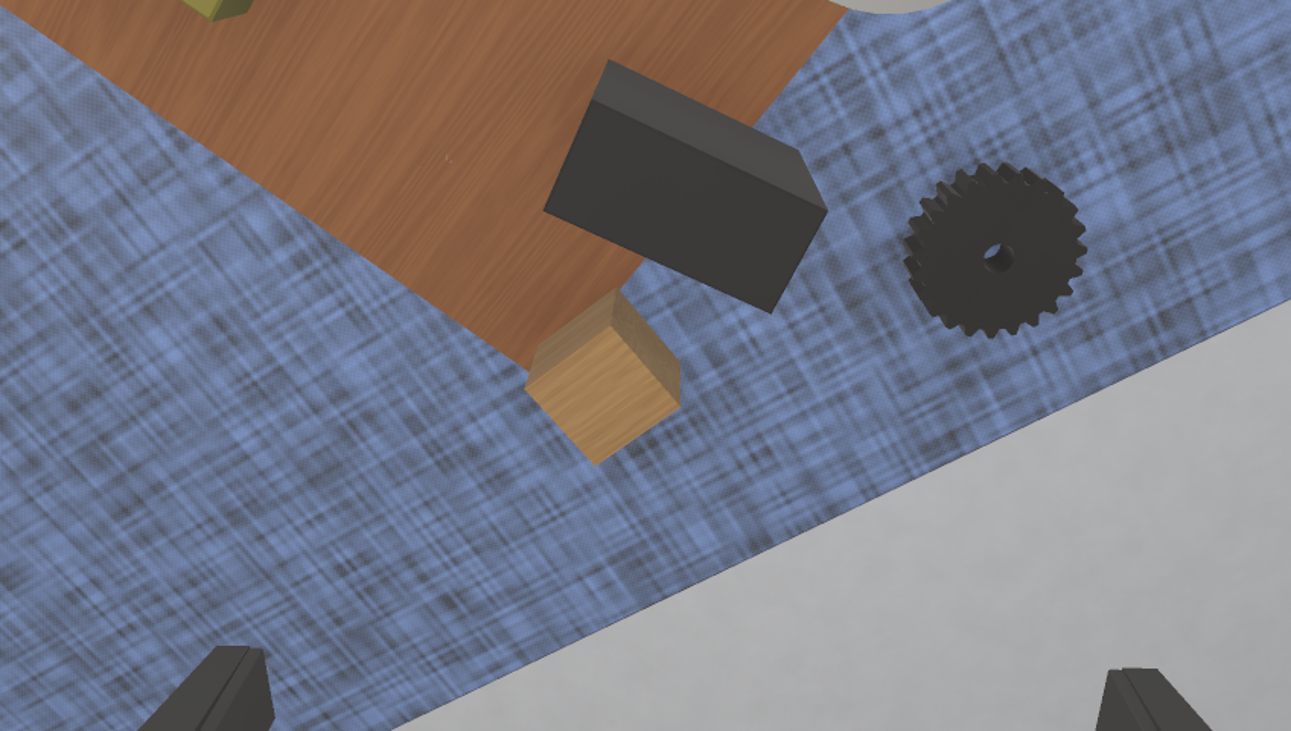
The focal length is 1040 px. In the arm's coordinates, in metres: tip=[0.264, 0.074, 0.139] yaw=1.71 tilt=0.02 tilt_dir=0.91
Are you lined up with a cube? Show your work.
Cube: pixel (605, 376)
Spot straight below the gripper: (677, 264)
Error right in the picture ≈ -0.022 m
Error up in the picture ≈ -0.049 m
Picture right, in the arm's axes = (cos(yaw), sin(yaw)) = (cos(1.71), sin(1.71)) = (-0.139, 0.990)
Picture up, in the arm's axes = (-sin(yaw), cos(yaw)) = (-0.990, -0.139)
Move = error right × picture right + error up × picture up = -0.022 × (-0.139, 0.990) + (-0.049) × (-0.990, -0.139) = (0.052, -0.015) m
Target = tip + move = (0.264, 0.074) + (0.052, -0.015) = (0.316, 0.059) m
Distance to move = √(0.052² + (-0.015)²) = 0.054 m
Lined up (within 0.02 m)? 0.054 ≥ 0.02, so no
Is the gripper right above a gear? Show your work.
Gear: pixel (982, 224)
Spot straight below the gripper: (677, 264)
Error right in the picture ≈ 0.094 m
Error up in the picture ≈ -0.005 m, ignoring height (the point only appears above the landing spot because of the viewpoint)
Picture right, in the arm's axes = (cos(yaw), sin(yaw)) = (cos(1.71), sin(1.71)) = (-0.139, 0.990)
Picture up, in the arm's axes = (-sin(yaw), cos(yaw)) = (-0.990, -0.139)
Move = error right × picture right + error up × picture up = 0.094 × (-0.139, 0.990) + (-0.005) × (-0.990, -0.139) = (-0.008, 0.094) m
Target = tip + move = (0.264, 0.074) + (-0.008, 0.094) = (0.256, 0.168) m
Distance to move = √((-0.008)² + 0.094²) = 0.094 m
Lined up (within 0.02 m)? 0.094 ≥ 0.02, so no
